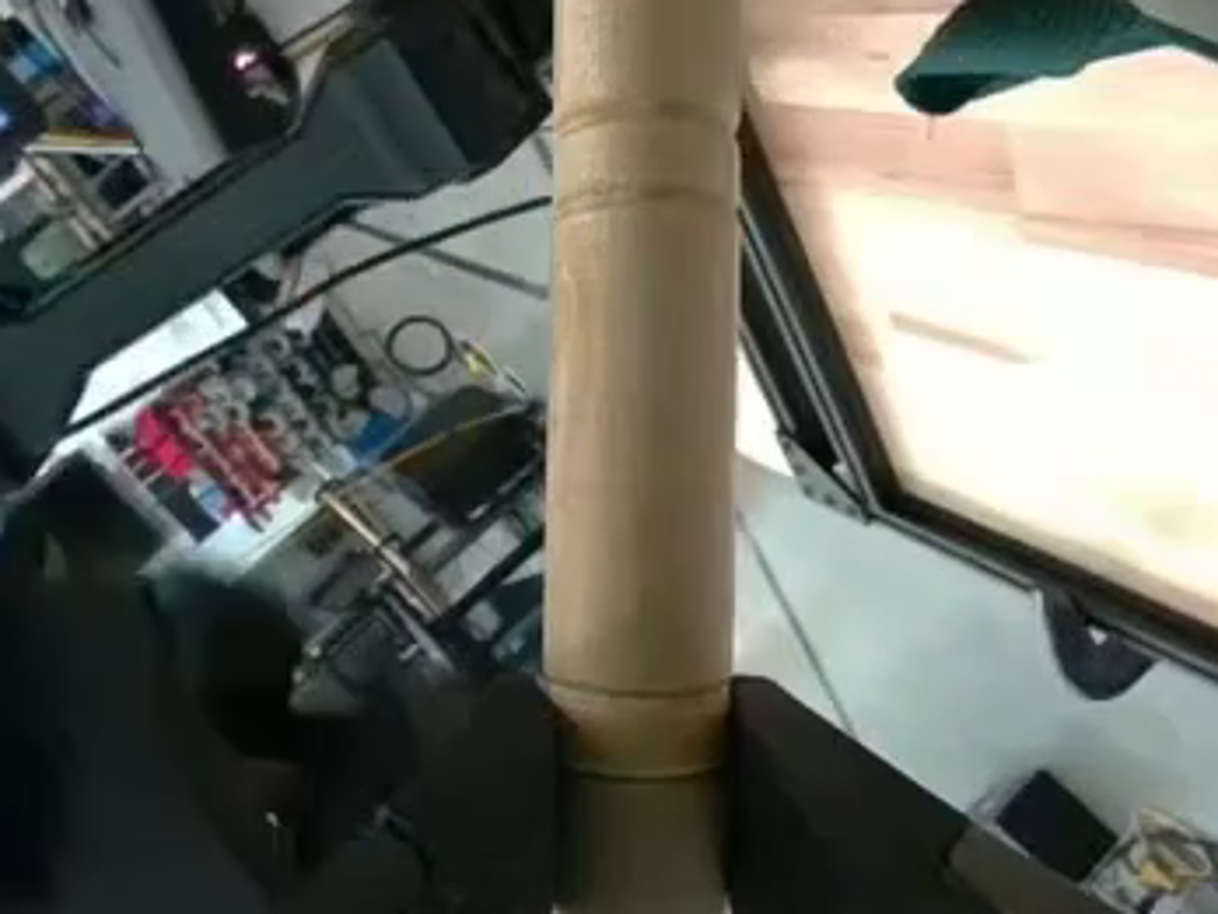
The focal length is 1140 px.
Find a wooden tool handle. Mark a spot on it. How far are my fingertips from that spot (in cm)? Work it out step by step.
Where the fingertips would meet: pixel (639, 727), depth ≈ 11.0 cm
Wooden tool handle: pixel (652, 40), depth ≈ 9.3 cm
Ahead = object depth - fingertip depth = 9.3 - 11.0 = -1.7 cm
Right of the fingertips ≈ 0.0 cm
Down from the fingertips ≈ -5.9 cm
Distance = √(ahead² + right² + down²) = √((-1.7)² + 0.0² + (-5.9)²) = 6.1 cm
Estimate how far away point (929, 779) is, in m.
4.081
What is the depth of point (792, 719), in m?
0.095
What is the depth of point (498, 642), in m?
4.843
